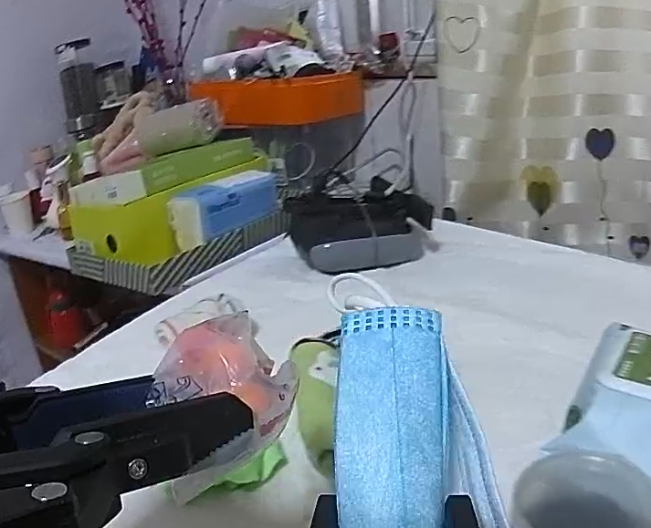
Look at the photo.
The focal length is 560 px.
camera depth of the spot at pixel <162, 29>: 1.071 m.
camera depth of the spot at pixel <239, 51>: 0.925 m.
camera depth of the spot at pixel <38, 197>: 1.075 m.
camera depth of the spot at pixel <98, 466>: 0.106 m.
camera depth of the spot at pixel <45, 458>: 0.100 m.
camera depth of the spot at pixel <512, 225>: 0.778 m.
